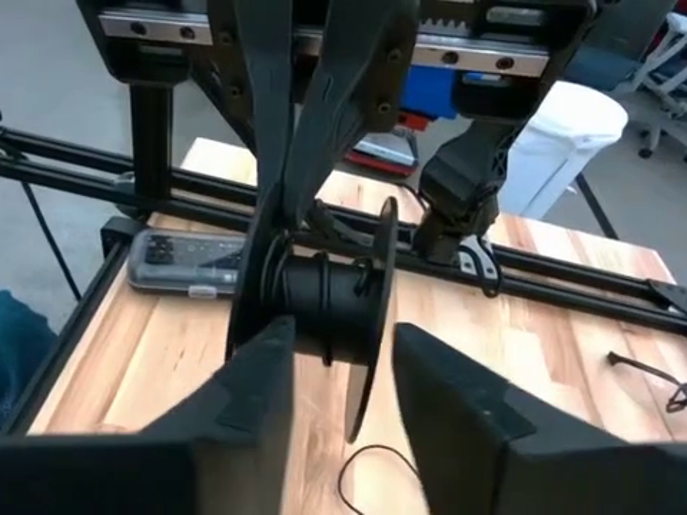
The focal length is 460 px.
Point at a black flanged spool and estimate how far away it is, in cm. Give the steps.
Position in the image: (327, 292)
Edges: (238, 293), (384, 322)
Size in pixels = √((384 - 238)² + (322 - 293)²) = 149 px
Real size ≈ 4.0 cm
Depth = focal length · real size / size in pixels = 460 · 4.0 / 149 = 12.3 cm
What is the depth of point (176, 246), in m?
0.51
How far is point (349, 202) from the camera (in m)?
0.67
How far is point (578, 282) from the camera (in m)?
0.64
